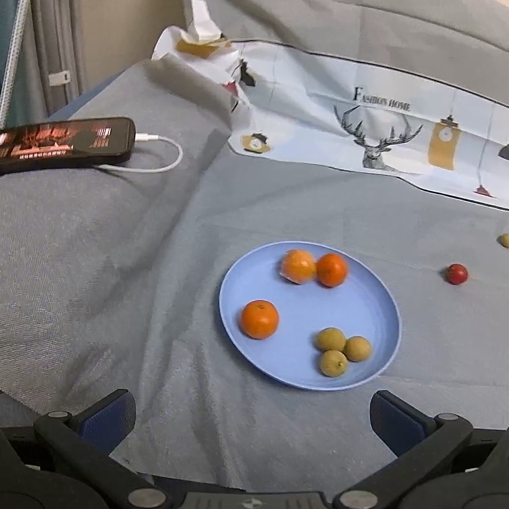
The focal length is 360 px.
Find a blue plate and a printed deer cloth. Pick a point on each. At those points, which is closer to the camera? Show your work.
Blue plate: at (361, 306), depth ~ 40.2 cm
Printed deer cloth: at (302, 107), depth ~ 62.7 cm
Compare the depths: 40.2 < 62.7
Answer: blue plate
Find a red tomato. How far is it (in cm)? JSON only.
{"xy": [455, 273], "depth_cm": 45.0}
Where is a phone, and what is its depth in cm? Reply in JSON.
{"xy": [102, 140], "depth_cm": 27.9}
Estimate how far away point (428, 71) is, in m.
0.54
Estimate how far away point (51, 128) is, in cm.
27.9
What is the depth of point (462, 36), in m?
0.47
